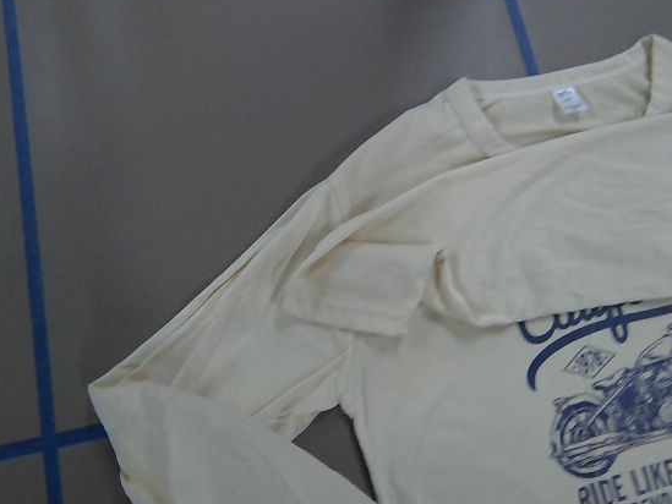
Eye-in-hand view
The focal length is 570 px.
<question>Of pixel (179, 82) and pixel (17, 489), is the latter farther from the camera?</question>
<answer>No</answer>
<question>From where this photo was taken, how far away is pixel (4, 295) (centimeters)?</question>
<answer>40.9 cm</answer>
<question>Quick check: how far is pixel (367, 443) from pixel (3, 340) (centimeters)?</question>
<answer>26.4 cm</answer>
